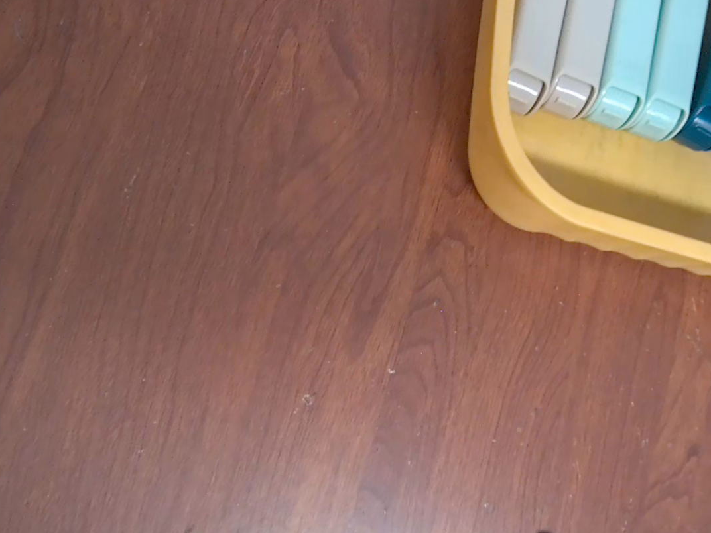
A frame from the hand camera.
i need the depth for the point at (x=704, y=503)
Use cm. The camera is 24.3 cm from the point at (x=704, y=503).
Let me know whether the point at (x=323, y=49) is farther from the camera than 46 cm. No
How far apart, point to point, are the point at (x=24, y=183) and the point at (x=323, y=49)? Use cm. Estimated: 15.6 cm.
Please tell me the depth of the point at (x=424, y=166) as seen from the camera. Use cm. Estimated at 24.9 cm.
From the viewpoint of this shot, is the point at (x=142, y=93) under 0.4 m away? Yes
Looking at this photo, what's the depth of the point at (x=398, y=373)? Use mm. Approximately 234 mm.
